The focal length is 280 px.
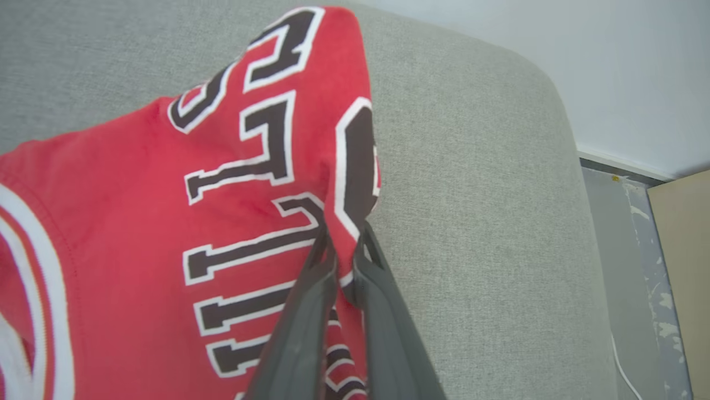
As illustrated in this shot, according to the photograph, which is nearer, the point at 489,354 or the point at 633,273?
the point at 489,354

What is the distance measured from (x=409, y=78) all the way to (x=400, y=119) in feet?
0.157

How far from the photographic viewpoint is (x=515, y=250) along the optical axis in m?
0.216

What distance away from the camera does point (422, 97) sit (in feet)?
0.801

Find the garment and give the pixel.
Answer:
(138, 221)

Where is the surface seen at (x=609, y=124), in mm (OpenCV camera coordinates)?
(543, -162, 574)

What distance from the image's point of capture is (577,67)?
464 mm

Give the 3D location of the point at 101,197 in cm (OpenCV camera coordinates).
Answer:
(-12.9, -0.2, 13.6)

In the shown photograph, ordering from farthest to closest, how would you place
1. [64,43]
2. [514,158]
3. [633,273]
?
[633,273] > [514,158] > [64,43]

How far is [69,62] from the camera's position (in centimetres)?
17.2

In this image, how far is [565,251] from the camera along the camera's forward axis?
23.3 centimetres

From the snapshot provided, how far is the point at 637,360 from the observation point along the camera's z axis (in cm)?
59.4

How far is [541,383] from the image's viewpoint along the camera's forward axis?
18.8cm

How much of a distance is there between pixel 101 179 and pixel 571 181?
370 millimetres

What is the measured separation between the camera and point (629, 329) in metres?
0.618

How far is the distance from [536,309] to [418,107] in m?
0.189

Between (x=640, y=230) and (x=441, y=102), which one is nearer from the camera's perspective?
(x=441, y=102)

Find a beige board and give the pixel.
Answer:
(684, 267)

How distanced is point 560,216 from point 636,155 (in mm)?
666
